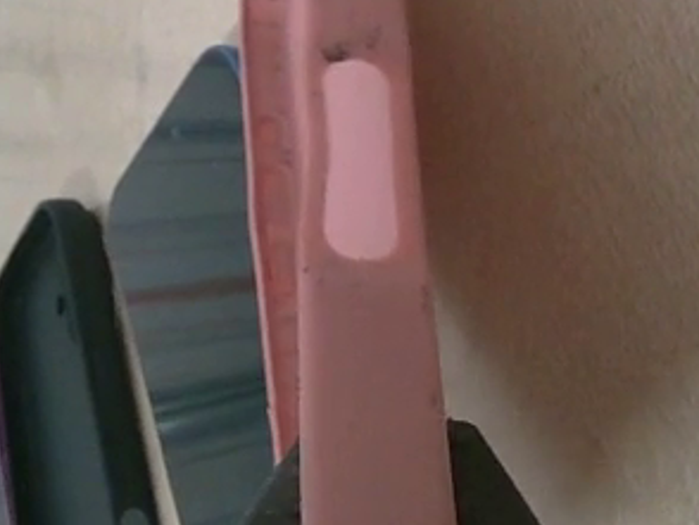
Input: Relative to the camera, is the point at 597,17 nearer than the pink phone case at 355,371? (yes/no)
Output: No.
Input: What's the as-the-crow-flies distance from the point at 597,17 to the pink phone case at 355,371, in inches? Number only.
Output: 3.1
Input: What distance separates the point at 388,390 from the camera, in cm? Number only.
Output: 7.0
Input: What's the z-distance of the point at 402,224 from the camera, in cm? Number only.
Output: 7.6
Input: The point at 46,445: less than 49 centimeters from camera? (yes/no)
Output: Yes.
